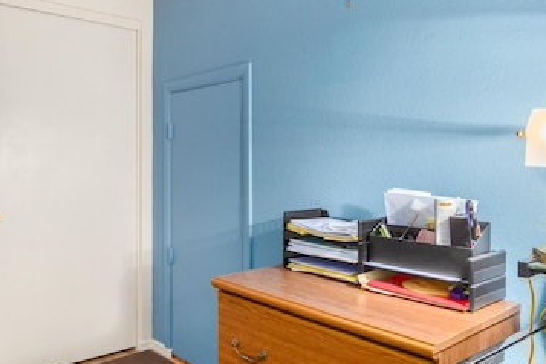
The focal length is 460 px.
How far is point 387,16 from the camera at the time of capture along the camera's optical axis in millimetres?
1797

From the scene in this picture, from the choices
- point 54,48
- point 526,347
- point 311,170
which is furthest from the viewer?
point 54,48

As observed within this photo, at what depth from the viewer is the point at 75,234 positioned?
2587 millimetres

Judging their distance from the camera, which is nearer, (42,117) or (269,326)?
(269,326)

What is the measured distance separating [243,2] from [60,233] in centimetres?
163

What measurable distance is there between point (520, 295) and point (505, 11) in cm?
85

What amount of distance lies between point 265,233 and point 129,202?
1061mm

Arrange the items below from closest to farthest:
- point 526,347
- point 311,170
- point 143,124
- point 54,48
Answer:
point 526,347
point 311,170
point 54,48
point 143,124

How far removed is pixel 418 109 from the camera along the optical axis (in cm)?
174

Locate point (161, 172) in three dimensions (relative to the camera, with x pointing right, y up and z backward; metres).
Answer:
(-0.71, 0.06, -2.84)

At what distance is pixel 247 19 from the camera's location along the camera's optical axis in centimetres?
228

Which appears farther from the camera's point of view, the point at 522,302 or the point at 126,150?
the point at 126,150

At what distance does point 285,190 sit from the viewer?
2157 mm

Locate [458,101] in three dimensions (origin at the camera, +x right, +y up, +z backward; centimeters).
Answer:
(59, 27, -164)

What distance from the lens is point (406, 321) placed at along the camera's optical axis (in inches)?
50.0

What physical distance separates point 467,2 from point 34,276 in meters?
2.38

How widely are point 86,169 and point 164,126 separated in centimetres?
54

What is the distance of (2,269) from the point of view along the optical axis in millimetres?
2289

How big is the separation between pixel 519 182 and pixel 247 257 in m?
1.20

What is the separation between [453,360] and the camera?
1184mm

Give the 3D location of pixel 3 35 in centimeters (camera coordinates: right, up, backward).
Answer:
(-143, 78, -223)

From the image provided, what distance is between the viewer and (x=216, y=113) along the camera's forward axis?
246 cm

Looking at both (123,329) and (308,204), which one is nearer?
(308,204)
